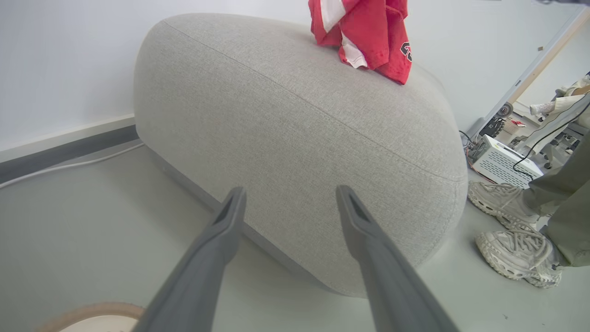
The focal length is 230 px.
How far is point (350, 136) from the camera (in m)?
0.259
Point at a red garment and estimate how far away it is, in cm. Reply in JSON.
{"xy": [359, 24], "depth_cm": 31.9}
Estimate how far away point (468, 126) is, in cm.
125.7
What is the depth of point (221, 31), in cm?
32.7
